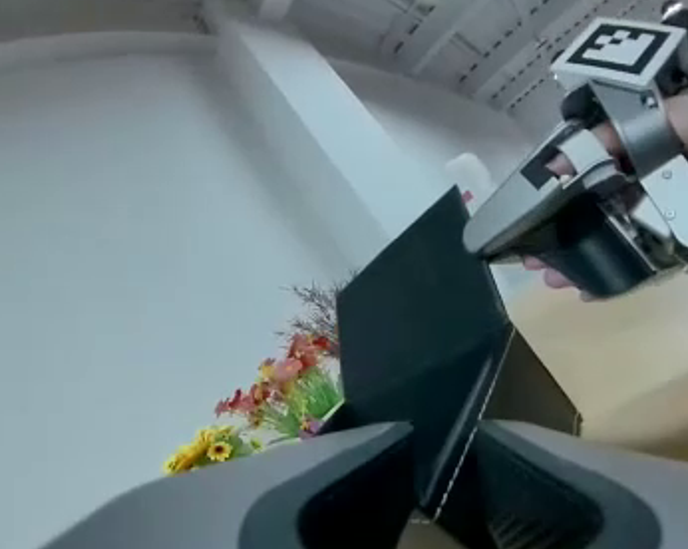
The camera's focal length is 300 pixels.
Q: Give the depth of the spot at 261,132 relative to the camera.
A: Close to 1.44 meters.
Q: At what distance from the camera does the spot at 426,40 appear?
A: About 2.53 meters from the camera.
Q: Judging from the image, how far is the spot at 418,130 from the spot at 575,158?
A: ~2.58 meters
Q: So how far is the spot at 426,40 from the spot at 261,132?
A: approx 2.30 meters
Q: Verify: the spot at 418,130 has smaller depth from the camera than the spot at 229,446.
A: No.
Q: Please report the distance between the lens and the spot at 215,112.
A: The depth is 1.38 meters.
